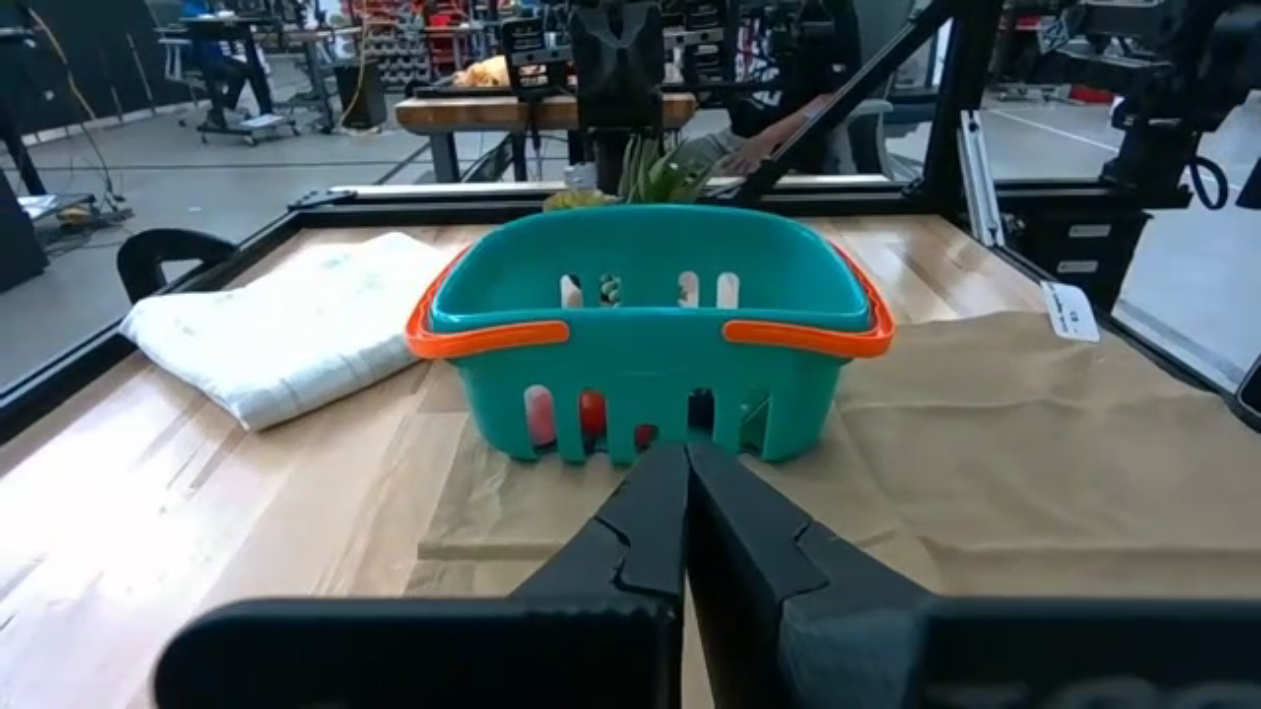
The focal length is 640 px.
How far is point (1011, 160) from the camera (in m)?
4.150
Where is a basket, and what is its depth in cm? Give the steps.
Pixel: (751, 357)
Edge pixels: (406, 334), (891, 334)
Apparent size = 891 - 406 = 485 px
Physical size: about 22.3 cm
Distance from the camera = focal length * physical size / apparent size = 640 * 22.3 / 485 = 29.4 cm
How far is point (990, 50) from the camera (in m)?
0.636
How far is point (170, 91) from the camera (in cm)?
462.0
